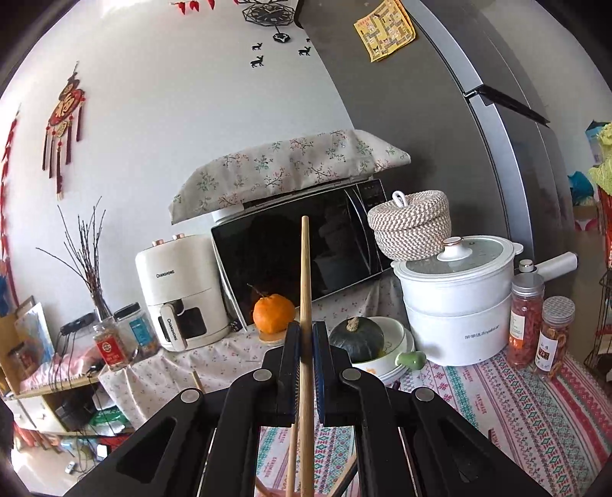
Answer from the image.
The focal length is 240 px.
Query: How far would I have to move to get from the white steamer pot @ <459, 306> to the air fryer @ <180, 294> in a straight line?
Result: ~22.8 inches
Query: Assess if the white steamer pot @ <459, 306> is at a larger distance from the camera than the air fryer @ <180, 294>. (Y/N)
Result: N
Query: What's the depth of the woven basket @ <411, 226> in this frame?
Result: ~13.8 inches
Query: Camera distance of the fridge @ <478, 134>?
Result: ~14.7 inches
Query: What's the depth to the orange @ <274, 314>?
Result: ~16.1 inches
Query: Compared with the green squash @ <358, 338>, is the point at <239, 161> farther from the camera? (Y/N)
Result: Y
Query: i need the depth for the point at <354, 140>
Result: ~20.4 inches
